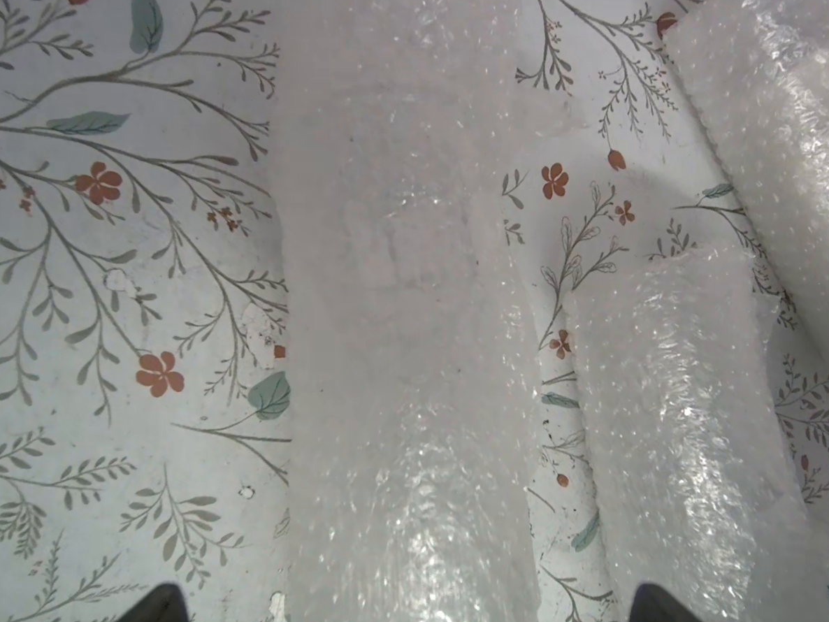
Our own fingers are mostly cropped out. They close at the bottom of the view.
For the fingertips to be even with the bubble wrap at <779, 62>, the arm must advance 7 inches.
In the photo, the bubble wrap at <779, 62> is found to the right of the gripper.
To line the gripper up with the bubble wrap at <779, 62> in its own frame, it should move 7 inches to the right and 4 inches up.
